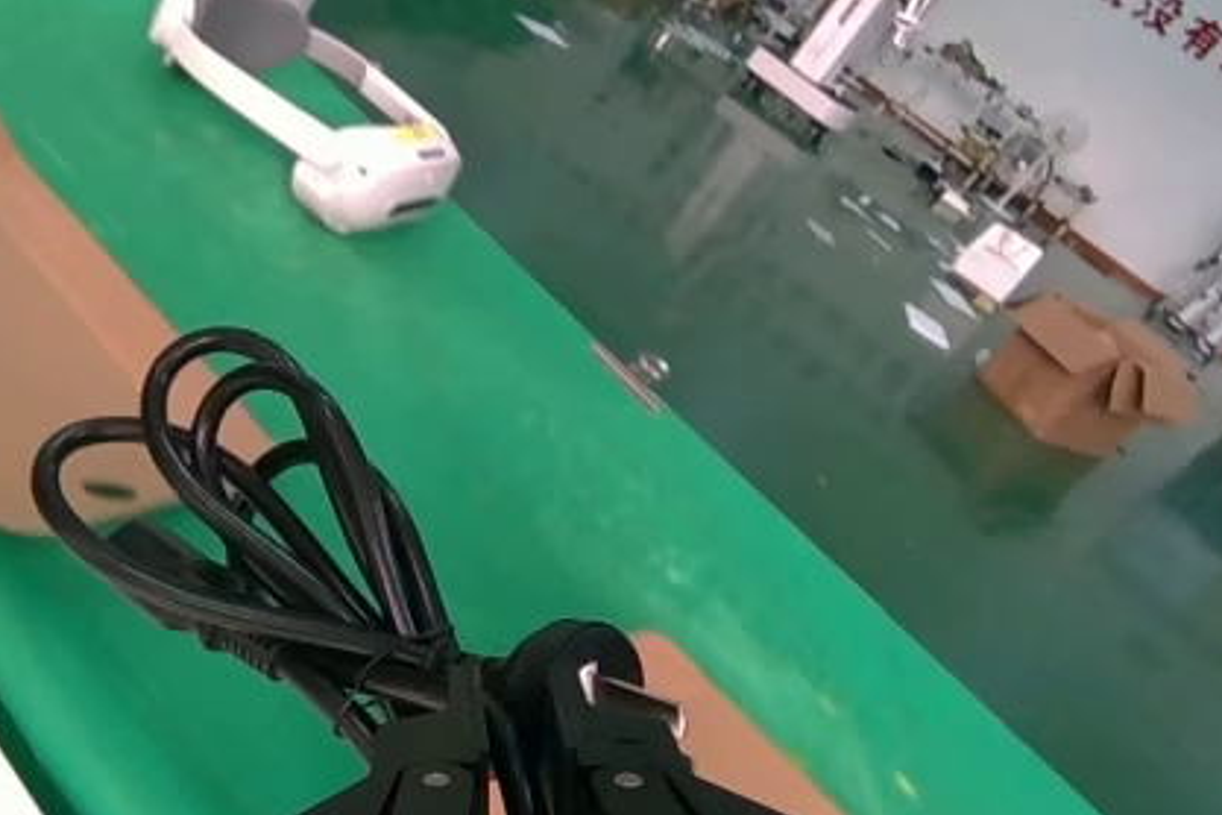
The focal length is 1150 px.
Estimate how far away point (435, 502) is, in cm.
63.4
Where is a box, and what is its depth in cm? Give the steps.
Pixel: (1082, 376)
Edges: (1012, 340), (1170, 423)
Apparent span = √((1170 − 1012)² + (423 − 340)²) = 178 px
Physical span ≈ 50.8 cm
Depth = focal length × physical span ÷ apparent span = 1150 × 50.8 ÷ 178 = 328.2 cm
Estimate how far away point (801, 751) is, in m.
0.623
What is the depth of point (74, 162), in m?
0.718
